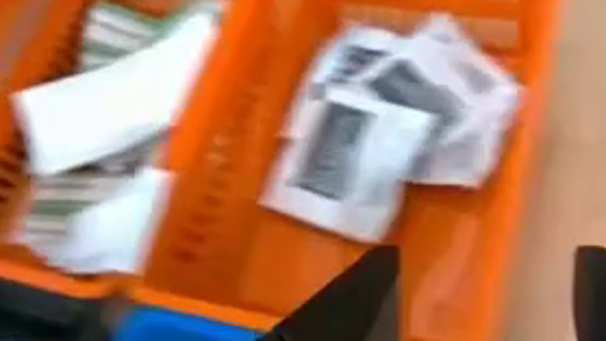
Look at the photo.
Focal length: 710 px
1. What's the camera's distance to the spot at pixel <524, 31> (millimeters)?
263 millimeters
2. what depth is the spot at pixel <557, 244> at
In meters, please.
0.244 meters
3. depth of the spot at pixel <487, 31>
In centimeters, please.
27.1 centimeters
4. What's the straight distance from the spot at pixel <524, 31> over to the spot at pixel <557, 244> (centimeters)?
8.3 centimeters
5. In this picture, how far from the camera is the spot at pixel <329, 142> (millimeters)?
272 millimeters
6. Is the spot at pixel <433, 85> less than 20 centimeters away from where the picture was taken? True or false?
false
